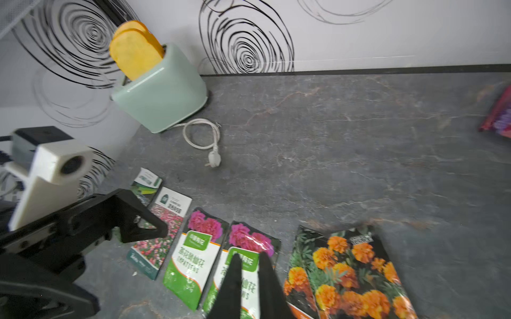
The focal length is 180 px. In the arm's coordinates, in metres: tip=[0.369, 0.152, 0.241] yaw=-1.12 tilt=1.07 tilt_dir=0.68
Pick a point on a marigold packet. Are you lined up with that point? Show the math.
Marigold packet: pixel (148, 251)
Spot straight below the gripper: (307, 272)
Gap right in the picture: about -0.349 m
Gap up in the picture: about 0.038 m
Picture right, in the arm's axes = (cos(yaw), sin(yaw)) = (cos(-1.12), sin(-1.12)) = (0.436, -0.900)
Picture up, in the arm's axes = (-sin(yaw), cos(yaw)) = (0.900, 0.436)
Move = gap right * picture right + gap up * picture up = -0.349 * (0.436, -0.900) + 0.038 * (0.900, 0.436) = (-0.118, 0.331) m
Goal = tip + move = (0.369, 0.152) + (-0.118, 0.331) = (0.251, 0.483) m
Distance to move = sqrt((-0.118)^2 + 0.331^2) = 0.351 m
Lined up (within 0.02 m)? 0.351 >= 0.02, so no
